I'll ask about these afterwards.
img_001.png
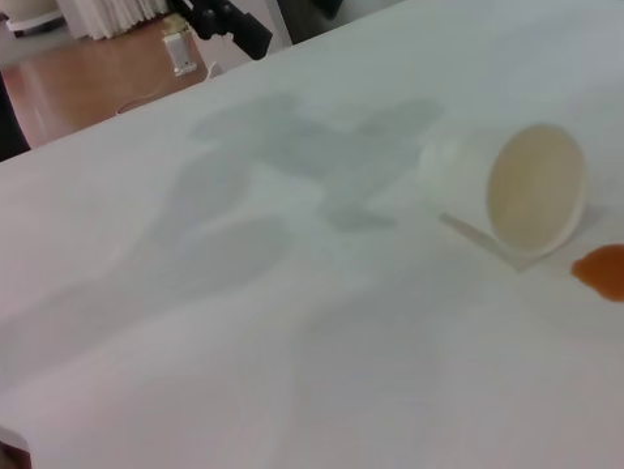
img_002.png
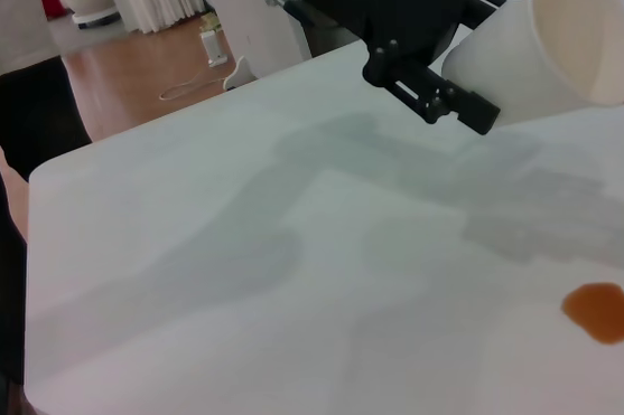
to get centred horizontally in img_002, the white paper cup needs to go left.
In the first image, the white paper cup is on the right.
